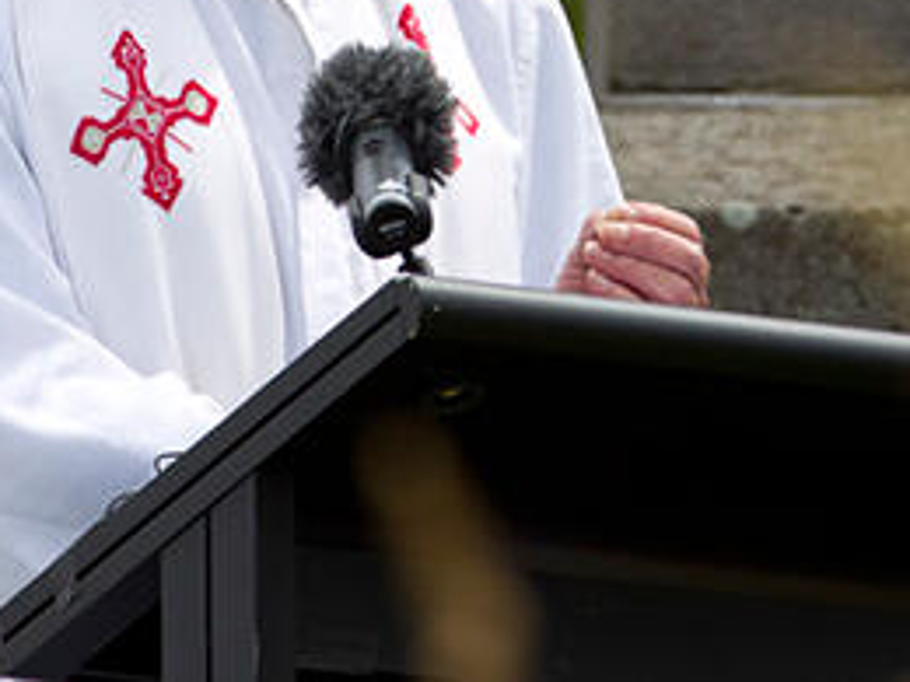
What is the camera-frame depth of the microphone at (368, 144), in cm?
509.8
